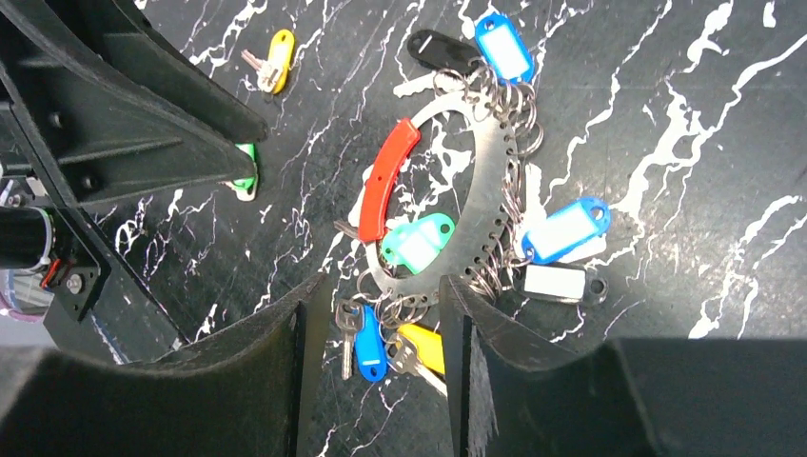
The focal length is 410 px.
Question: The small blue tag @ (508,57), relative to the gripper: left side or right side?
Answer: Right.

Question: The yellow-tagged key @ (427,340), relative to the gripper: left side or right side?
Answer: Right.

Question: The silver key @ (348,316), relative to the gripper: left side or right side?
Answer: Left.

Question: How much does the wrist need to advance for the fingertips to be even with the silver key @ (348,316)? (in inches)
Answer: 2.0 inches.

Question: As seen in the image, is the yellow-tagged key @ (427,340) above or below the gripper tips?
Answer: Below.

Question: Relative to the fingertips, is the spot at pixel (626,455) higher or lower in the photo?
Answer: Lower.

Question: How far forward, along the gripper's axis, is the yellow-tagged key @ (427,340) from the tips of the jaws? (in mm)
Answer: 26 millimetres.

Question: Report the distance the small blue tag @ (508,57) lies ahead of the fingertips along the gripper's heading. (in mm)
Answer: 148 millimetres.

